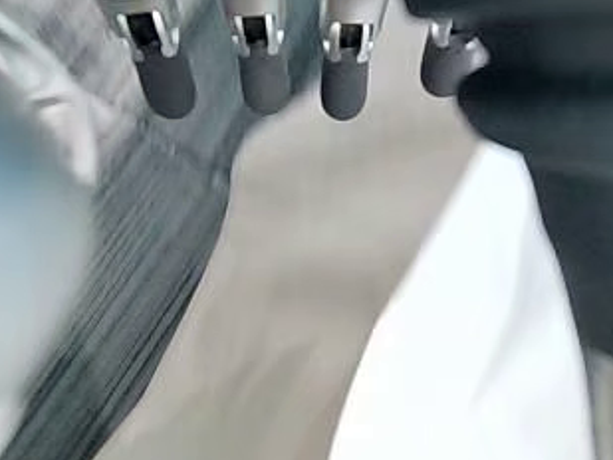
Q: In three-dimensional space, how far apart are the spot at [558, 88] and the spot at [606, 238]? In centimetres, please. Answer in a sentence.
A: The straight-line distance between the spot at [558, 88] and the spot at [606, 238] is 2 cm.
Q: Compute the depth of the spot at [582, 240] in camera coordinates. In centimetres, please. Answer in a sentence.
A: The depth of the spot at [582, 240] is 8 cm.
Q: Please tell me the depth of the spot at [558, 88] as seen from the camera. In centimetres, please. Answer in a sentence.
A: Along the camera's viewing axis, the spot at [558, 88] is 6 cm out.
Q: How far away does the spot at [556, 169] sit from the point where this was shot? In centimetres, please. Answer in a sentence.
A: The spot at [556, 169] lies at roughly 7 cm from the camera.
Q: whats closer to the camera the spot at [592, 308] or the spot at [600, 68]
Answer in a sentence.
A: Of the spot at [600, 68] and the spot at [592, 308], the one nearer the lens is the spot at [600, 68].
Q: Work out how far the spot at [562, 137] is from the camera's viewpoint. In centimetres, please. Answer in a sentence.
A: From the lens, the spot at [562, 137] is about 6 cm away.
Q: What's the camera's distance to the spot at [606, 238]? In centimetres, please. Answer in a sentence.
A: Along the camera's viewing axis, the spot at [606, 238] is 7 cm out.
